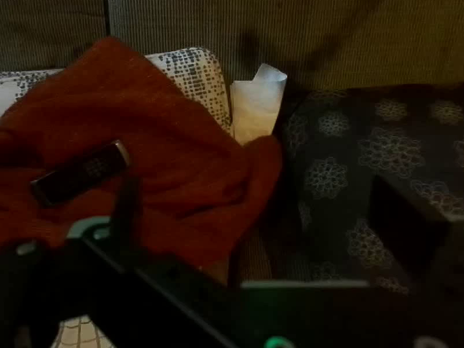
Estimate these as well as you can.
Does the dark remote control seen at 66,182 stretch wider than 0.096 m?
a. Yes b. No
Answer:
b.
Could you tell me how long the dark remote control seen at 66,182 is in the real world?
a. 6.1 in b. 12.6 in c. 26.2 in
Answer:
a.
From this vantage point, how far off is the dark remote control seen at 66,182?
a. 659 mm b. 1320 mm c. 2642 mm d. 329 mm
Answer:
a.
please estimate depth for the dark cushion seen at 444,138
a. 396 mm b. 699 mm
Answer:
b.
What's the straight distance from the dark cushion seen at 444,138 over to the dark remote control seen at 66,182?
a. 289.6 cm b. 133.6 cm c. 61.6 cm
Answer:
c.
